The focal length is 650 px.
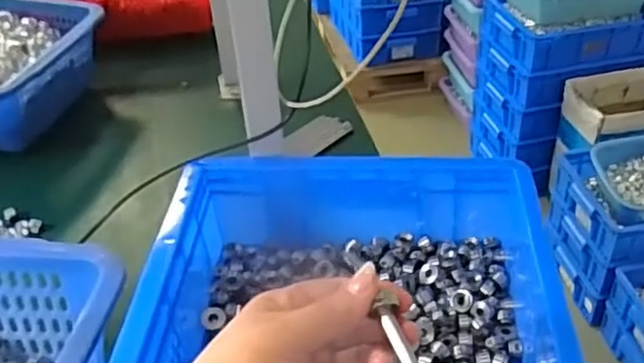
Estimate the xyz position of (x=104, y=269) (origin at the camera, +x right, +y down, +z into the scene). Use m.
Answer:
(-0.152, 0.066, 0.508)

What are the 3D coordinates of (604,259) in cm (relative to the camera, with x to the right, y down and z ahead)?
(64.9, 17.7, 139.8)

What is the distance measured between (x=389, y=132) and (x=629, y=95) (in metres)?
1.033

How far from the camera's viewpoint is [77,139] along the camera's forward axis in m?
0.863

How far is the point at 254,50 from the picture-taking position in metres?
0.563

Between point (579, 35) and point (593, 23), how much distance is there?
0.136 metres

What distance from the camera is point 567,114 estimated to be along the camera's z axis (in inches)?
65.99

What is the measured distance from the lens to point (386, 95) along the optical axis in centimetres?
247.4

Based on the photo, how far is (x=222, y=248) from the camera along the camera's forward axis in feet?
2.129

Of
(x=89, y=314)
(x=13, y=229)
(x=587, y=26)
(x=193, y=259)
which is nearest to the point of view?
(x=89, y=314)

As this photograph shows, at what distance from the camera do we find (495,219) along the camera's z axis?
621 millimetres

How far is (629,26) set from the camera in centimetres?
169.5

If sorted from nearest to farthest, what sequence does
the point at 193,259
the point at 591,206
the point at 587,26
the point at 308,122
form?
the point at 193,259, the point at 308,122, the point at 591,206, the point at 587,26

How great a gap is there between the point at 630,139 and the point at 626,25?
35.5 centimetres

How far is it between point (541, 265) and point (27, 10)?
73.9 centimetres

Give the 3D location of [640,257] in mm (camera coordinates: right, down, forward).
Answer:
(725, 169, 1373)

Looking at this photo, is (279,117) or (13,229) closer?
(279,117)

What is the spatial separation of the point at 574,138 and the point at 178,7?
3.640ft

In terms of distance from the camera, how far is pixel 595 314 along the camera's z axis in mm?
1467

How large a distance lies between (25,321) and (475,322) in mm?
357

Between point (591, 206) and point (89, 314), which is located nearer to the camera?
point (89, 314)

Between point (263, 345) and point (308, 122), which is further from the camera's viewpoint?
point (308, 122)

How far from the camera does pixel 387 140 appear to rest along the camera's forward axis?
2.619 m
